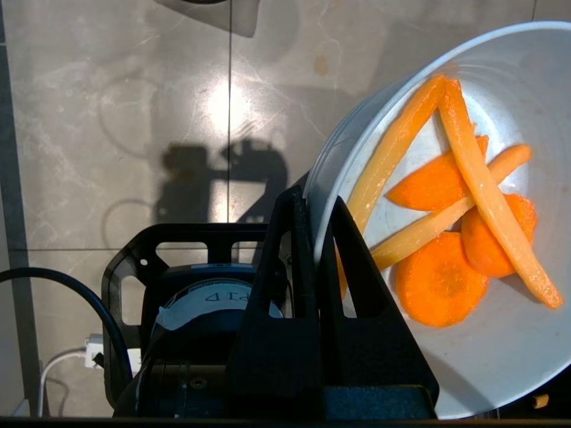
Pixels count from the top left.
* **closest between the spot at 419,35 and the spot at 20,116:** The spot at 20,116
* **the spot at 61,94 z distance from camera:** 66.2 cm
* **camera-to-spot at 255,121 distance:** 72.8 cm
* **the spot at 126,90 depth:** 67.9 cm
